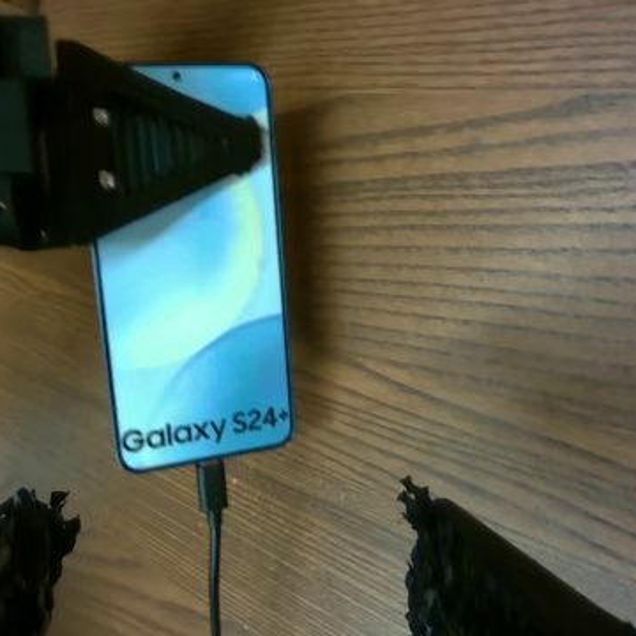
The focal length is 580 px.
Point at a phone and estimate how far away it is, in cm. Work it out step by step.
Pixel: (188, 264)
Opposite edges: (96, 271), (281, 258)
Span in pixels = √((281 - 96)² + (271 - 258)²) = 185 px
Real span ≈ 7.3 cm
Depth = focal length × real span / span in pixels = 580 × 7.3 / 185 = 22.9 cm
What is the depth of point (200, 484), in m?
0.250
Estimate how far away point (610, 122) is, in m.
0.207
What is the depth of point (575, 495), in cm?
21.7
